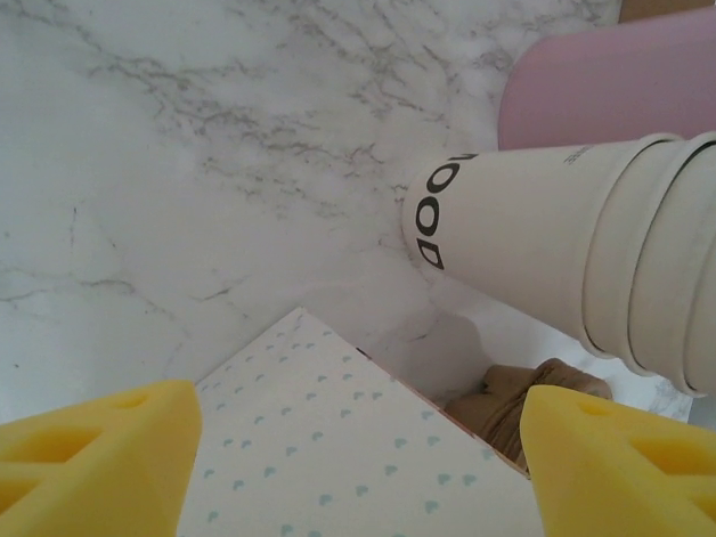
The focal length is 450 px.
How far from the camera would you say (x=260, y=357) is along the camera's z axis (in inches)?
7.57

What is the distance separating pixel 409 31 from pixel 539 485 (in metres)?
0.204

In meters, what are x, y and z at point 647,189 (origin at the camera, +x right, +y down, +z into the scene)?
(0.089, -0.024, 0.136)

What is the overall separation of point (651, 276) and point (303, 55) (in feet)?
0.510

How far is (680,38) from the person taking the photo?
0.195m

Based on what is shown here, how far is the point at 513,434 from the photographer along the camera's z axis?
24.6cm

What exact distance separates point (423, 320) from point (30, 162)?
204 millimetres

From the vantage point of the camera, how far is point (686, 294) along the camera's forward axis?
123 mm

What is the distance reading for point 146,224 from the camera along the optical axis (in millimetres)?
169

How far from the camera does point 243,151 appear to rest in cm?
18.4

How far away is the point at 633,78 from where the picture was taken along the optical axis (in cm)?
20.5

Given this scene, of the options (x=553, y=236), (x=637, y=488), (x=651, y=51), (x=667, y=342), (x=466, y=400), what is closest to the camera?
(x=637, y=488)

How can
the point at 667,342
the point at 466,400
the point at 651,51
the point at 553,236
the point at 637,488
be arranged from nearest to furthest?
1. the point at 637,488
2. the point at 667,342
3. the point at 553,236
4. the point at 651,51
5. the point at 466,400

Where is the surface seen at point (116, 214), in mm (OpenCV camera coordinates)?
(-89, -20, 163)

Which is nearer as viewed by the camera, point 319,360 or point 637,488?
point 637,488

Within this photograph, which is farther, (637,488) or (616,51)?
(616,51)

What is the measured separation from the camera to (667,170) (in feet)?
0.441

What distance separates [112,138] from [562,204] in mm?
162

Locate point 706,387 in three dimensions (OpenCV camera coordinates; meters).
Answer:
(0.103, 0.035, 0.130)

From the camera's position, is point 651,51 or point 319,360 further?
point 651,51

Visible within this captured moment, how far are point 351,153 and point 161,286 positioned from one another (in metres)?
0.105

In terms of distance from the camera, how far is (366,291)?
23.9cm

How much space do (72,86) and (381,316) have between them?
0.173 m
